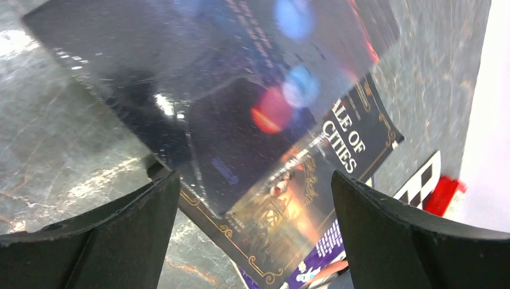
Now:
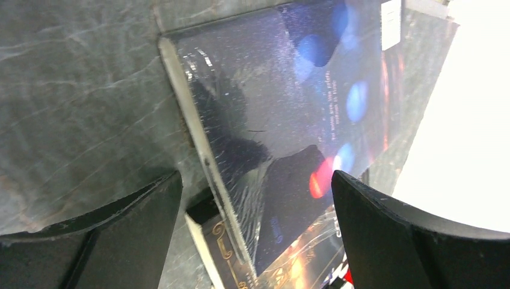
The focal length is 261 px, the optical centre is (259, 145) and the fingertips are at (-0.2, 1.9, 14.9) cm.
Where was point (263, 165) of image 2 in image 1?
[177, 111]
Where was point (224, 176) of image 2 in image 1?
[134, 129]
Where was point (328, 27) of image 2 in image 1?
out of view
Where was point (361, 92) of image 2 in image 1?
[296, 2]
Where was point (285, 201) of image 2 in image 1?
[225, 141]
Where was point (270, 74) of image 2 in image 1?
[144, 20]
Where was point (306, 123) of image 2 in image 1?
[218, 57]
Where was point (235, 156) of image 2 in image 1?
[137, 109]
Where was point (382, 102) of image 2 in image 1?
[342, 4]
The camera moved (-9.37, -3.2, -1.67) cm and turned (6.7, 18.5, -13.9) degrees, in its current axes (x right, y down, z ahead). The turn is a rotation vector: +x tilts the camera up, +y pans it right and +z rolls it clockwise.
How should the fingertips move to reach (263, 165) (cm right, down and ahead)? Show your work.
Same point in image 1: (177, 111)
Lens distortion: small
With the camera's turn undone = (177, 111) rotated by (-6.7, -18.5, 13.9) degrees = (82, 106)
Parallax in x = 82 - 263 = -181 px
Pixels from centre = 82 - 259 = -177 px
Depth = (focal length · move right - pixels from centre · move ahead) / parallax = (261 · (-9.37) - (-177) · (-1.67)) / (-181) = (-2445.57 - 295.59) / (-181) = -2741.16 / (-181) = 15.1 cm
Right of the camera = (x - centre x) · depth / focal length = (263 - 259) · 15.1 / 261 = 0.2 cm
Down from the camera = (y - centre y) · depth / focal length = (165 - 145) · 15.1 / 261 = 1.2 cm
Offset = (right, down, depth) - fingertips = (0.2, 1.2, 15.1) - (-0.2, 1.9, 14.9) = (0.4, -0.7, 0.2) cm
Would closing now pinch that exact spot? maybe
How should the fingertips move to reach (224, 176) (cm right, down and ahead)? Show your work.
Same point in image 1: (134, 129)
Lens distortion: small
With the camera's turn undone = (134, 129) rotated by (-6.7, -18.5, 13.9) degrees = (15, 111)
Parallax in x = 15 - 224 = -209 px
Pixels from centre = 15 - 259 = -244 px
Depth = (focal length · move right - pixels from centre · move ahead) / parallax = (261 · (-9.37) - (-244) · (-1.67)) / (-209) = (-2445.57 - 407.48) / (-209) = -2853.05 / (-209) = 13.7 cm
Right of the camera = (x - centre x) · depth / focal length = (224 - 259) · 13.7 / 261 = -1.8 cm
Down from the camera = (y - centre y) · depth / focal length = (176 - 145) · 13.7 / 261 = 1.6 cm
Offset = (right, down, depth) - fingertips = (-1.8, 1.6, 13.7) - (-0.2, 1.9, 14.9) = (-1.6, -0.3, -1.2) cm
Would closing now pinch that exact spot? maybe
